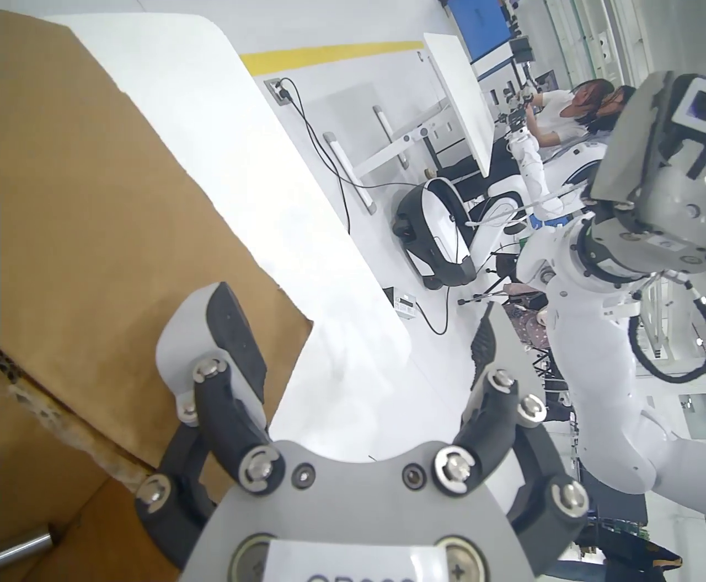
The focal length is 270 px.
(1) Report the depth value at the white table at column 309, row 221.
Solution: Roughly 15.0 inches from the viewpoint.
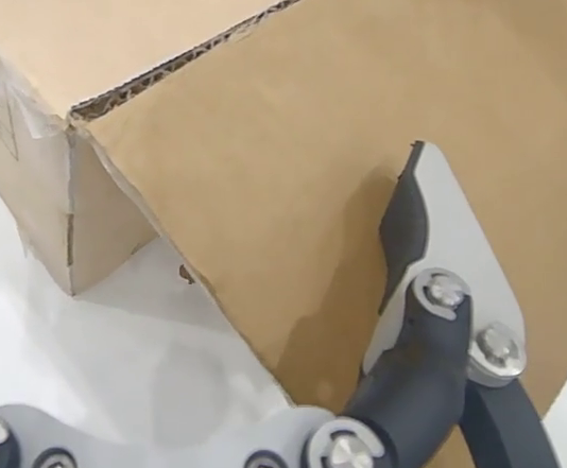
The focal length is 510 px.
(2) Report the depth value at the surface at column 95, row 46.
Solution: Roughly 5.0 inches from the viewpoint.
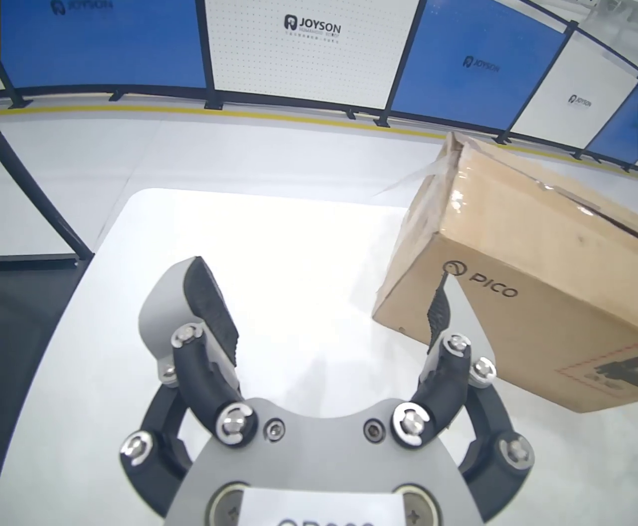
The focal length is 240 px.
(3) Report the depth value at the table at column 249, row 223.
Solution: Roughly 14.7 inches from the viewpoint.
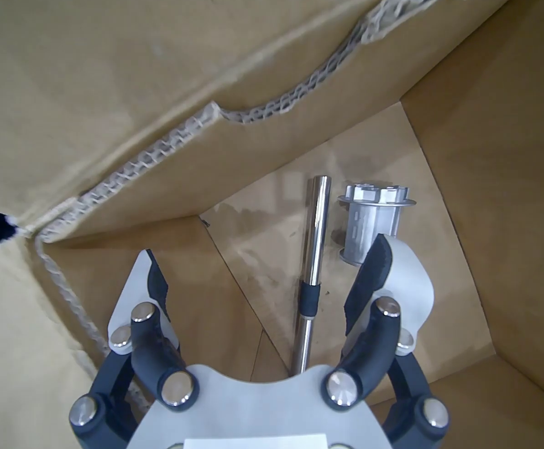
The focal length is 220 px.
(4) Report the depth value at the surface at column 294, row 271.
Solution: Roughly 11.2 inches from the viewpoint.
